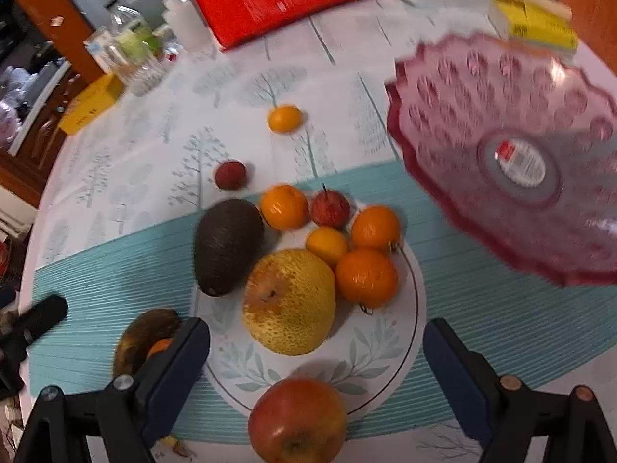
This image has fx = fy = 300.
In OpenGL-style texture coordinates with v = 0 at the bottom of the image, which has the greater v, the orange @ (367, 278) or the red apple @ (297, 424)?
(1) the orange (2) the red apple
(1)

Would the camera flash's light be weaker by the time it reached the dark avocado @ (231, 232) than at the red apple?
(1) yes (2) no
(1)

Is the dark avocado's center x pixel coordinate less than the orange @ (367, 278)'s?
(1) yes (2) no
(1)

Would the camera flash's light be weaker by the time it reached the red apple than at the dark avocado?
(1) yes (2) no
(2)

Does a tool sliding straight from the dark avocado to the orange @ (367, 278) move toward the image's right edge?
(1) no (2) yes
(2)

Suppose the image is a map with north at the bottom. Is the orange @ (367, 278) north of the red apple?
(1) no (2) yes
(1)

